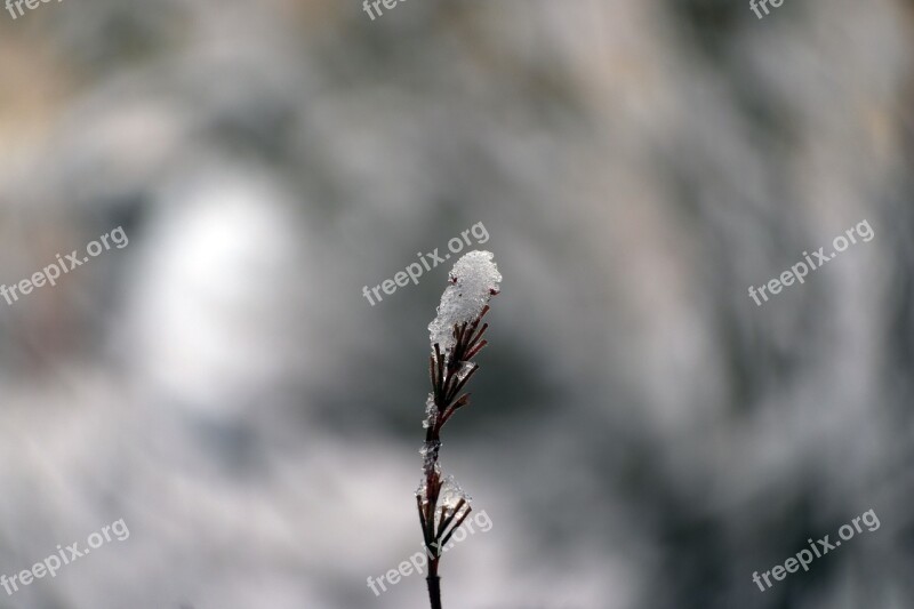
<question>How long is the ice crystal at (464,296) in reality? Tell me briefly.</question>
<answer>I make the ice crystal at (464,296) about 1.5 centimeters.</answer>
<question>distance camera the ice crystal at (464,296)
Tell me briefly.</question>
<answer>Roughly 17.3 centimeters.</answer>
